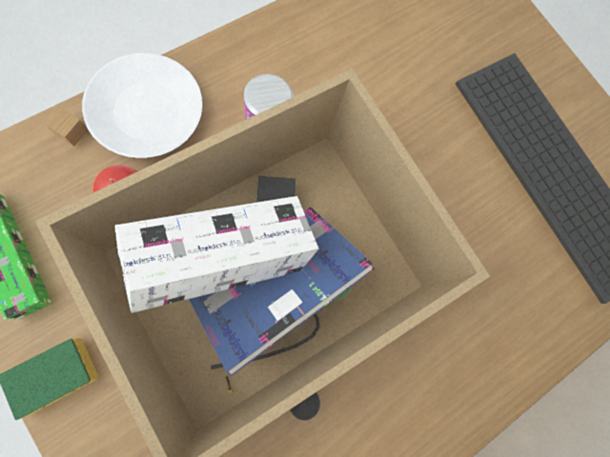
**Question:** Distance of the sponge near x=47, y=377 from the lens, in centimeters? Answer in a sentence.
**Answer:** The sponge near x=47, y=377 appears at a camera distance of 52.7 cm.

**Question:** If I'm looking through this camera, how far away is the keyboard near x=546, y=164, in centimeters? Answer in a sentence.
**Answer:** The keyboard near x=546, y=164 appears at a camera distance of 70.4 cm.

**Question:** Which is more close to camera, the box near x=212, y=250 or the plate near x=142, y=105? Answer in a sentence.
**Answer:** In this photo, of the box near x=212, y=250 and the plate near x=142, y=105, the one closer to the camera is the box.

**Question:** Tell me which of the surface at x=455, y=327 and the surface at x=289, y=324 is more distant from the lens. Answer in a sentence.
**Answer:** Checking the surface at x=455, y=327 against the surface at x=289, y=324, the farther from the camera turns out to be the surface at x=455, y=327.

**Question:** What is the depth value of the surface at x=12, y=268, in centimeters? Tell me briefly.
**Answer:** The scene depth at the surface at x=12, y=268 is 54.8 cm.

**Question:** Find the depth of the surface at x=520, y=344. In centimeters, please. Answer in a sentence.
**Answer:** The surface at x=520, y=344 appears at a camera distance of 64.3 cm.

